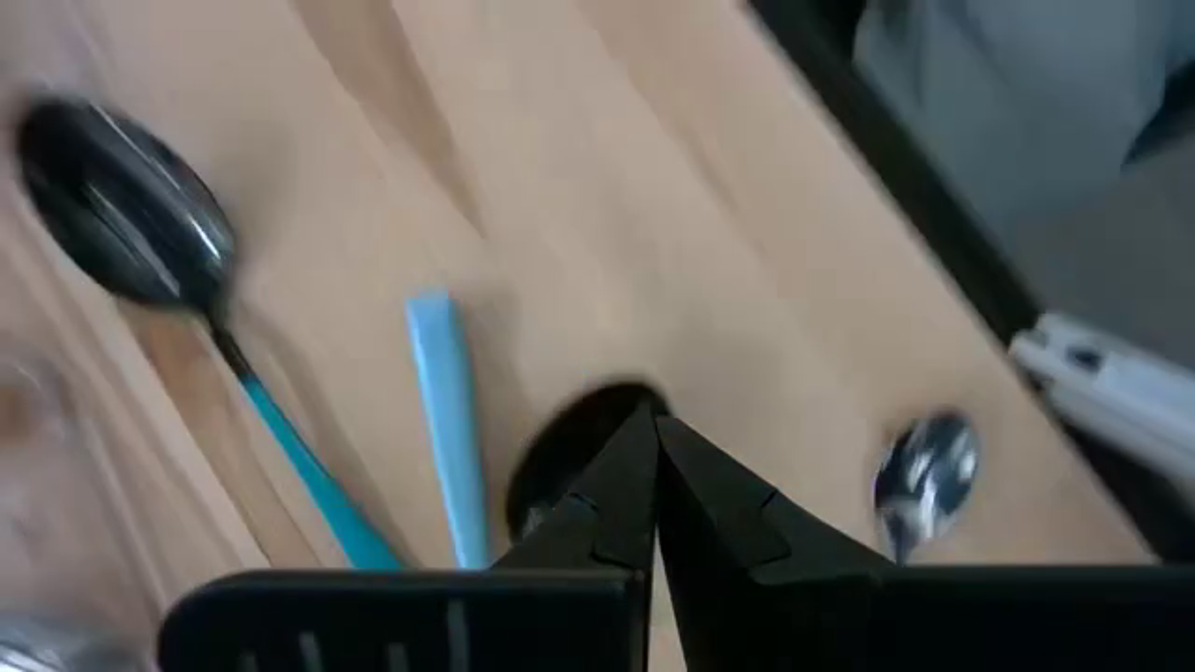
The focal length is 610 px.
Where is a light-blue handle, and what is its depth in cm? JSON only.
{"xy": [434, 320], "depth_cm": 18.8}
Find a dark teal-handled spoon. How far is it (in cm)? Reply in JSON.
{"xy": [135, 221], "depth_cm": 17.5}
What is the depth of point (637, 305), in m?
0.198
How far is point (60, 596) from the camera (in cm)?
16.8
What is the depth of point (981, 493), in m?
0.199
